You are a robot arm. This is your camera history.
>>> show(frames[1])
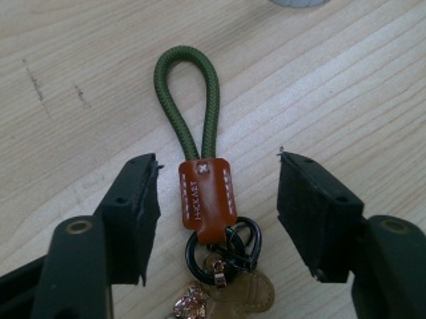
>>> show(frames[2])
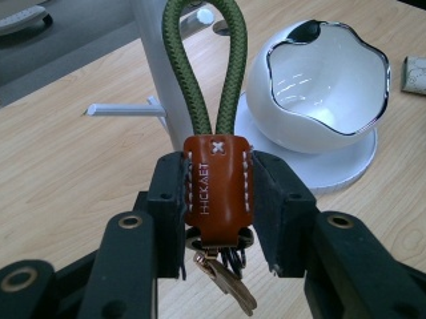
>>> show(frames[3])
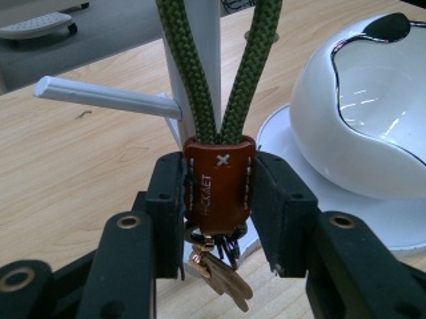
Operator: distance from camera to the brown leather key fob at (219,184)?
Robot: 93 millimeters
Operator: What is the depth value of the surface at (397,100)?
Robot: 258 millimeters
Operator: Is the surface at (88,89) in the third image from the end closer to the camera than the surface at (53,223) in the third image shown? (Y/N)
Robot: Y
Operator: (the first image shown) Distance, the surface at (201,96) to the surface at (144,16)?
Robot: 60 millimeters
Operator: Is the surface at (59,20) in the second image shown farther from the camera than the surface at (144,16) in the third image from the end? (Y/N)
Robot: Y
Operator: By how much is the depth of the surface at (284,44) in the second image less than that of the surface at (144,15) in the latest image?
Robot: 1527 millimeters
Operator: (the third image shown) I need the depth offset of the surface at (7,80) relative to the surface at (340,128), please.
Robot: 1213 millimeters
